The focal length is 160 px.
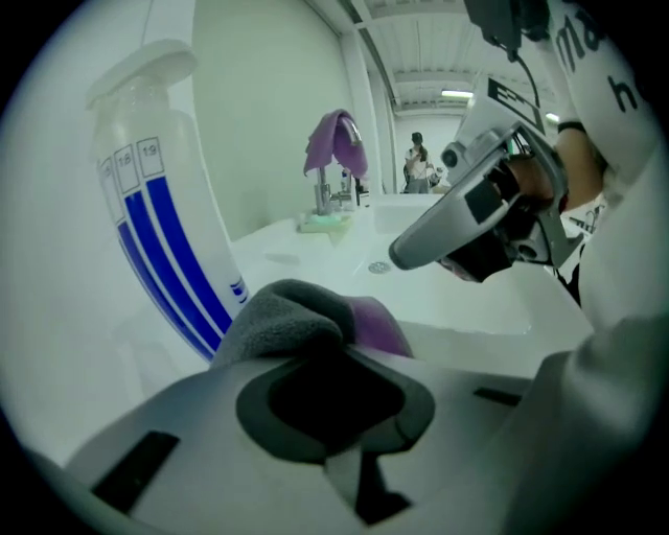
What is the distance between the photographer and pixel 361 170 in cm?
32.0

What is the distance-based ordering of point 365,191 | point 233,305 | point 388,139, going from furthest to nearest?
1. point 388,139
2. point 365,191
3. point 233,305

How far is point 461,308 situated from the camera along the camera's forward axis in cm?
28.7

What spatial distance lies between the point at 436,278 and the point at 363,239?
25.3 centimetres

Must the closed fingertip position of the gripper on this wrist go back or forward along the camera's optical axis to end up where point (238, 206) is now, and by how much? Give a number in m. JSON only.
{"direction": "forward", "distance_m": 0.318}

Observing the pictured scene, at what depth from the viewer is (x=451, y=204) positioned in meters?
0.075

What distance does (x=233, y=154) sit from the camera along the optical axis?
1.220ft

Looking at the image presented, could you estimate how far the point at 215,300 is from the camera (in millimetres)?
77

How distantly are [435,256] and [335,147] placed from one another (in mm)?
335

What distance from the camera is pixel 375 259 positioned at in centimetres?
49.3

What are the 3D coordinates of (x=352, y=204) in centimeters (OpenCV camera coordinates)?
(7.0, -21.9, 52.0)

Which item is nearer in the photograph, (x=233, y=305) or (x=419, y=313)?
(x=233, y=305)

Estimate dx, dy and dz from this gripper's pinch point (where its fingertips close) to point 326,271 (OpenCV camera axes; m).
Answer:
(-0.020, -0.046, 0.215)

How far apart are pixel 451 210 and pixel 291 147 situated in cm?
74.1

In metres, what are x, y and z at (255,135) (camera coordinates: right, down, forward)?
(-0.263, -0.456, 0.417)

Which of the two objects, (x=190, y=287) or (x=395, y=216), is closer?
(x=190, y=287)

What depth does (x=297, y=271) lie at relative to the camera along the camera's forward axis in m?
0.262

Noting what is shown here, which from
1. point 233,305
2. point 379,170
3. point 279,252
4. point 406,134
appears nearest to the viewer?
point 233,305

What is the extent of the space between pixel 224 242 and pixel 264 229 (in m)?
0.265

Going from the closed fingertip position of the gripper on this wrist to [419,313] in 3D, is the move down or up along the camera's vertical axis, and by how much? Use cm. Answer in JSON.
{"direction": "down", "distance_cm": 4.5}

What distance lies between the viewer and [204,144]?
287mm

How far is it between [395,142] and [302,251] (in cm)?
348.4

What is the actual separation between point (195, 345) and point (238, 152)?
1.813 ft

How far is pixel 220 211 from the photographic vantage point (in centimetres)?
37.7

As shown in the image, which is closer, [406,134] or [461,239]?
[461,239]

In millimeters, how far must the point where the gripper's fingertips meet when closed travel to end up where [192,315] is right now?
98

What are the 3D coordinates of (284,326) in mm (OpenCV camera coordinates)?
(-29, 36, 92)
